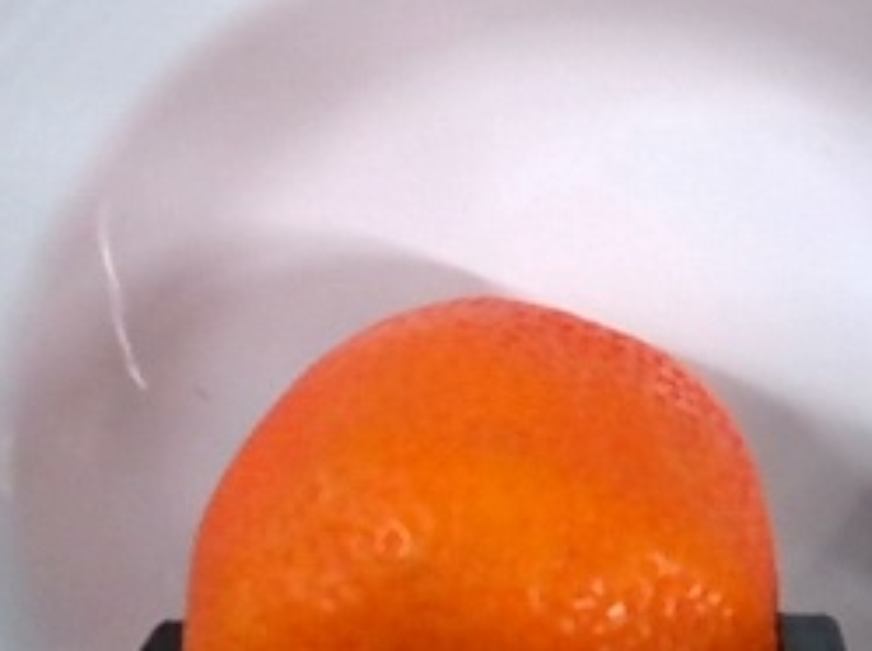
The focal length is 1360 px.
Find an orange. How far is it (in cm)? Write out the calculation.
Pixel: (488, 617)
Edge pixels: (187, 631), (775, 631)
Apparent size = 775 - 187 = 588 px
True size: about 6.1 cm
Distance = focal length * true size / apparent size = 1360 * 6.1 / 588 = 14.1 cm
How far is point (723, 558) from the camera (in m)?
0.14
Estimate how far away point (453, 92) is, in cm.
17.8
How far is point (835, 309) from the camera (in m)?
0.19
